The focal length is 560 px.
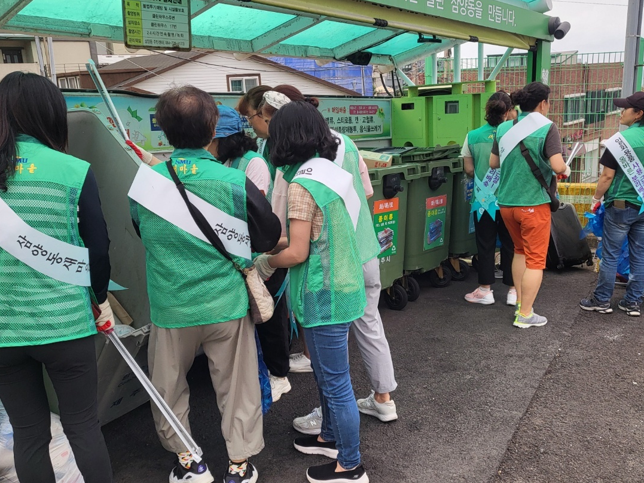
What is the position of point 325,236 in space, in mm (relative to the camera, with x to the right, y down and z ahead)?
(16, -22, 2344)

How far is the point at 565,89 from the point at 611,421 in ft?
20.1

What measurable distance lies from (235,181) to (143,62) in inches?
750

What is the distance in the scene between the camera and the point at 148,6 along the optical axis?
3746 millimetres

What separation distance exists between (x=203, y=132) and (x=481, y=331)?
2.99 metres

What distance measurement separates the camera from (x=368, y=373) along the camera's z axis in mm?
3052

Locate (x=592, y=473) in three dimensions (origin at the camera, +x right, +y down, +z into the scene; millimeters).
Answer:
(1301, 1113, 2618)

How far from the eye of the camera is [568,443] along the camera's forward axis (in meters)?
2.86

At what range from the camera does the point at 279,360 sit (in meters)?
3.38

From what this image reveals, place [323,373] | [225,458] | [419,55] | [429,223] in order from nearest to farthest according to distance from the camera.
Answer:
[323,373]
[225,458]
[429,223]
[419,55]

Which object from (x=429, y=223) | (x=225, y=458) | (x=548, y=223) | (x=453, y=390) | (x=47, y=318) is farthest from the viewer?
(x=429, y=223)

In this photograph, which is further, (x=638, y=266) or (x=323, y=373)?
(x=638, y=266)

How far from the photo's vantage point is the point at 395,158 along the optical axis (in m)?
4.69

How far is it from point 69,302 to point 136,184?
0.52 metres

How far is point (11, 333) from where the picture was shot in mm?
2049

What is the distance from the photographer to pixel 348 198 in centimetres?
241

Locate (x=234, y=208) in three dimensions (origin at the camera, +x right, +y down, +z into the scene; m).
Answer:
(-0.36, -0.14, 2.30)

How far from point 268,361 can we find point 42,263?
1.62 meters

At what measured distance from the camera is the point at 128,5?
3.64 meters

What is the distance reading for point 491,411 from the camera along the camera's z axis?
322cm

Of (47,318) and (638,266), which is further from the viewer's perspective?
(638,266)

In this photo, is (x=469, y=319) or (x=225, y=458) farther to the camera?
(x=469, y=319)

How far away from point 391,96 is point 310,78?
1164cm
